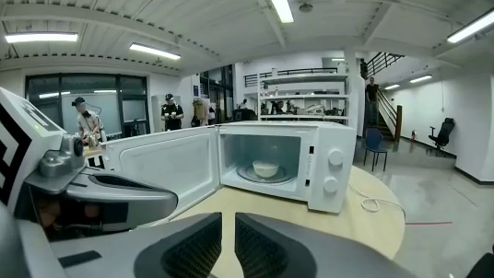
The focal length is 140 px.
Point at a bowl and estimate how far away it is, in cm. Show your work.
Location: (264, 170)
Endpoints: (253, 168), (277, 172)
Span in pixels = √((277 − 253)² + (172 − 168)²) = 24 px
Actual span ≈ 9.0 cm
Depth = focal length × actual span ÷ span in pixels = 140 × 9.0 ÷ 24 = 52.5 cm
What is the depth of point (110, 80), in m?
3.15
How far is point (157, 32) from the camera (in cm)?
208.2
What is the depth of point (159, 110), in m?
3.92
